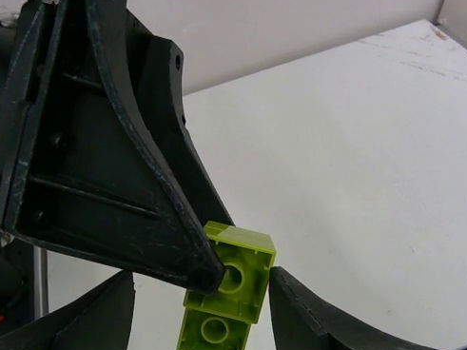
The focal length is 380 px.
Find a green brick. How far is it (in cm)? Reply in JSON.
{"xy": [211, 339], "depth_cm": 17.1}
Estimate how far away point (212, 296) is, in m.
0.158
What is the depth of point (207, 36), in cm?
57.8
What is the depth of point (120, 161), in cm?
14.1
